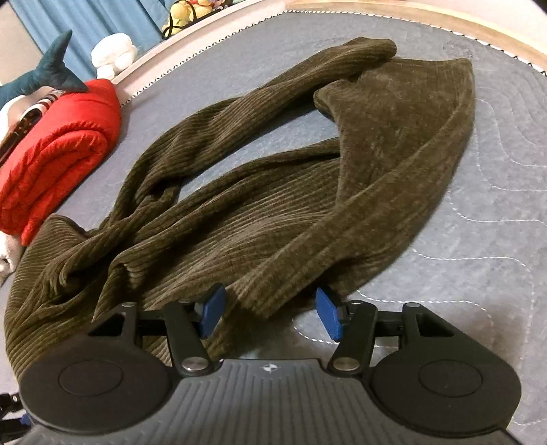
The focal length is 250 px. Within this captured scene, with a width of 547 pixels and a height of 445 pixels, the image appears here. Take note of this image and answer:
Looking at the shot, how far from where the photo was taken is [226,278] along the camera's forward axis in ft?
0.52

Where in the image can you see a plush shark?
(44,75)

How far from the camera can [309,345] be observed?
0.431ft

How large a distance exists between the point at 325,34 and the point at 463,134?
46.1cm

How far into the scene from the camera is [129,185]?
282 mm

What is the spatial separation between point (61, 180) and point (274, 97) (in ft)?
2.27

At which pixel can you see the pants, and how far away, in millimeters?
(273, 191), 215 millimeters

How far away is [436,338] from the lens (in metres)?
0.06

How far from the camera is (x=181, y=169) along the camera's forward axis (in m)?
0.29

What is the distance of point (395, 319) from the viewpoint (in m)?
0.08

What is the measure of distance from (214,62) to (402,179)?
0.72 metres

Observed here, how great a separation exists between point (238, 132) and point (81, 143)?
0.53m

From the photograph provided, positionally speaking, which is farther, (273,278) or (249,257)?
(249,257)

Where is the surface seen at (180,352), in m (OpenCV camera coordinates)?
(-0.025, 0.033, 0.062)

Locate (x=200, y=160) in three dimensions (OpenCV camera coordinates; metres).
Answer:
(-0.086, -0.085, 0.289)

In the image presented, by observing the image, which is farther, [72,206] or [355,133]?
[72,206]

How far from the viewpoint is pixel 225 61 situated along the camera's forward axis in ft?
1.92

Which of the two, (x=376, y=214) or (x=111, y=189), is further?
(x=111, y=189)

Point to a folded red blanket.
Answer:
(57, 154)

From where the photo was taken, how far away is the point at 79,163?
0.55m
